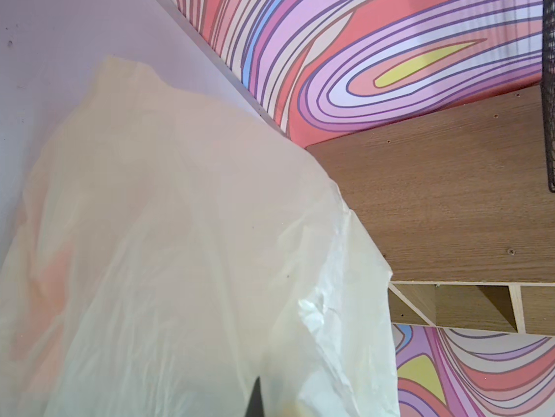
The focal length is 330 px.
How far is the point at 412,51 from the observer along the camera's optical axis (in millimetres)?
470

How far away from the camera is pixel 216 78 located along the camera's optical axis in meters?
0.48

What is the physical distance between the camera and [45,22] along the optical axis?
0.976 feet

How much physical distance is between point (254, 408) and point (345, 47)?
19.29 inches

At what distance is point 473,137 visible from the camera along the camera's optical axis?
491mm

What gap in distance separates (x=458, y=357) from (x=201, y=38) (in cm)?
76.1

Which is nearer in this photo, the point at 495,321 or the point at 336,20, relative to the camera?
the point at 336,20

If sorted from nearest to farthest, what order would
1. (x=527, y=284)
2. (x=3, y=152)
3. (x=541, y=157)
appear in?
(x=3, y=152) < (x=527, y=284) < (x=541, y=157)

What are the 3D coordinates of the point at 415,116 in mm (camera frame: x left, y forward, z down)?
(-236, 570, -148)

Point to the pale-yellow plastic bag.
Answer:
(178, 278)

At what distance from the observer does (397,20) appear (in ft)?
1.43

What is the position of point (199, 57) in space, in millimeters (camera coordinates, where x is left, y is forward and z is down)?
(109, 456, -196)

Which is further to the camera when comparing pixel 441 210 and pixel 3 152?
pixel 441 210

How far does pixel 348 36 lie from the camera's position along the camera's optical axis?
463mm

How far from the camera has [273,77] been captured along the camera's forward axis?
542mm

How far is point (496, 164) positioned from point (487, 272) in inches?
5.64

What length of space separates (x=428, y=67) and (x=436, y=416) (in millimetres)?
637

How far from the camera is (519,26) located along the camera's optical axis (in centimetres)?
42.0
